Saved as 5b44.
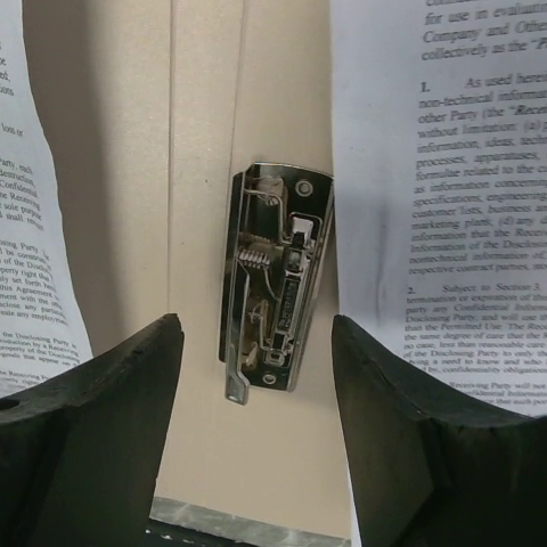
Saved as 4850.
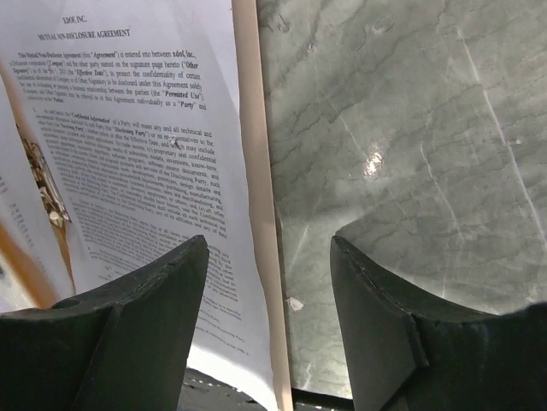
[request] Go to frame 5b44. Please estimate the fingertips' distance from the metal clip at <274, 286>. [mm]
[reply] 24mm.
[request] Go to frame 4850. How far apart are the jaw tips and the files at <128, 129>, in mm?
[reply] 105mm.
